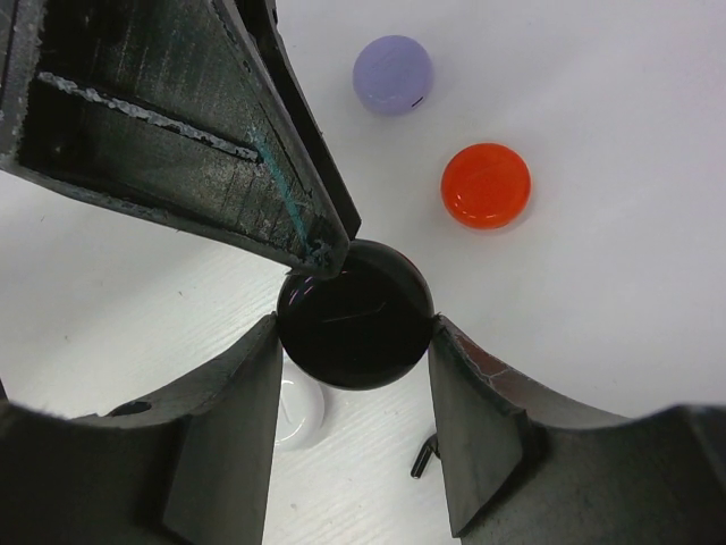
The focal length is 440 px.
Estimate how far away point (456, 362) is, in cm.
10.2
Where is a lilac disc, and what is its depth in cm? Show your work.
Position in the image: (391, 70)
Edge pixels: (364, 104), (421, 46)
Size in the image = sqrt((421 - 364)^2 + (104 - 46)^2) = 81 px
Real size: about 4.8 cm
Distance = focal length * real size / size in the image = 440 * 4.8 / 81 = 26.1 cm
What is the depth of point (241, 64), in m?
0.105
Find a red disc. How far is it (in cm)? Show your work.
Position in the image: (484, 182)
Edge pixels: (441, 186), (530, 186)
Size in the image = 530 - 441 = 89 px
Real size: about 4.7 cm
Distance = focal length * real size / size in the image = 440 * 4.7 / 89 = 23.2 cm
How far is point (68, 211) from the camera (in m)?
0.319
